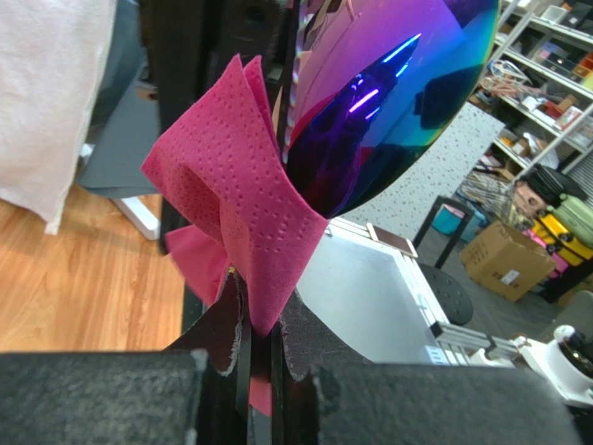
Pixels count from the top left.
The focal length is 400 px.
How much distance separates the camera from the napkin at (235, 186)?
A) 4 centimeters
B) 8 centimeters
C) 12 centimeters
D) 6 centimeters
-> B) 8 centimeters
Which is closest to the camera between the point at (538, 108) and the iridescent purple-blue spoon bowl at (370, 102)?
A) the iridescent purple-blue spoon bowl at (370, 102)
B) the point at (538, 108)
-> A) the iridescent purple-blue spoon bowl at (370, 102)
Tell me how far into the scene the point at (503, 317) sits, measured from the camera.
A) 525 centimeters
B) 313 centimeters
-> B) 313 centimeters
